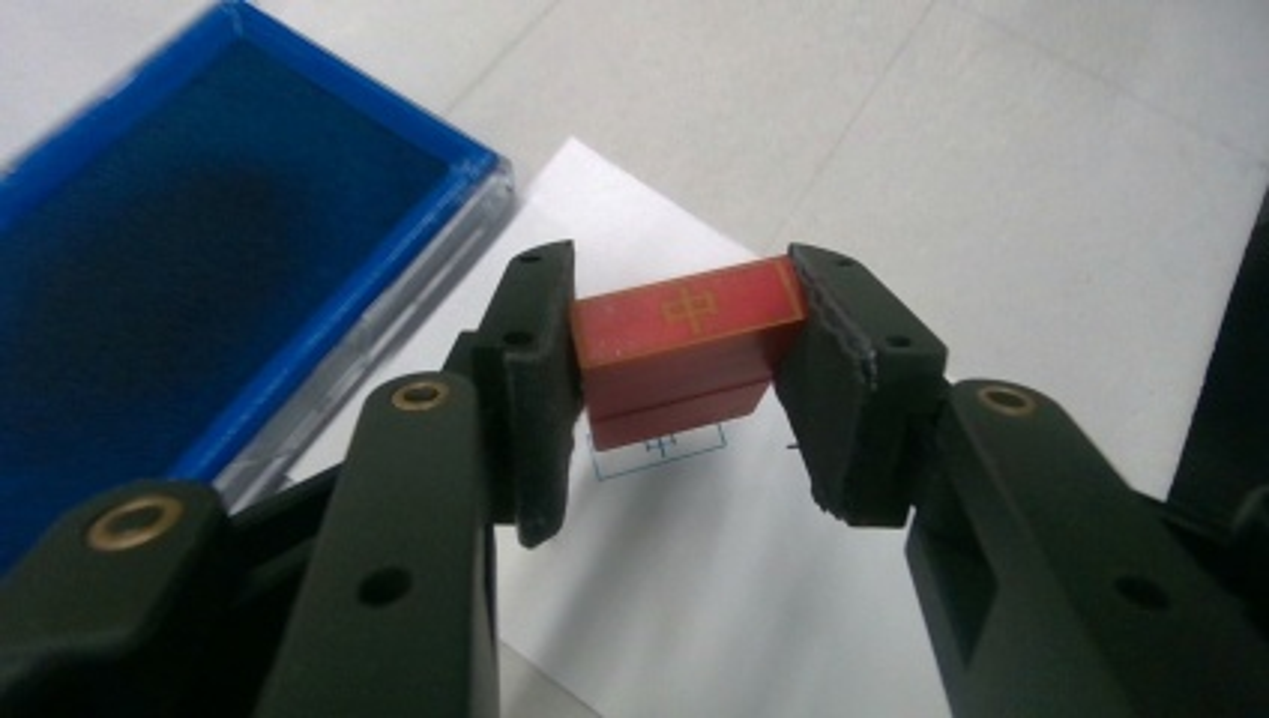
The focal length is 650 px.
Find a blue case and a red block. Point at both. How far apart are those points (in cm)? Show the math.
Blue case: pixel (240, 216), depth ≈ 14.2 cm
Red block: pixel (683, 339), depth ≈ 8.2 cm
Offset in the image plane ≈ 9.7 cm
Depth offset = 14.2 − 8.2 = 6.0 cm
Total distance = √(offset in the image plane² + depth offset²) = √(9.7² + 6.0²) = 11.4 cm
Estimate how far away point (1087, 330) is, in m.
0.164
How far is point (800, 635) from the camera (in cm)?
13.3
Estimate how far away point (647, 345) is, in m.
0.081
